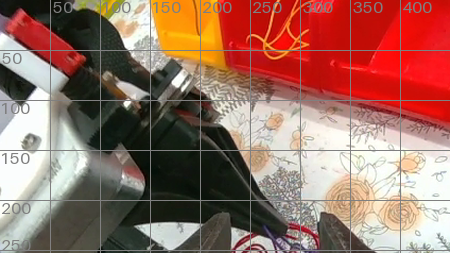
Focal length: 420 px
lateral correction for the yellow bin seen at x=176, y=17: left
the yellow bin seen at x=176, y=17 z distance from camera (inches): 18.9
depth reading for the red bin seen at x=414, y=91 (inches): 11.3
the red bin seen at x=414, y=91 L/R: right
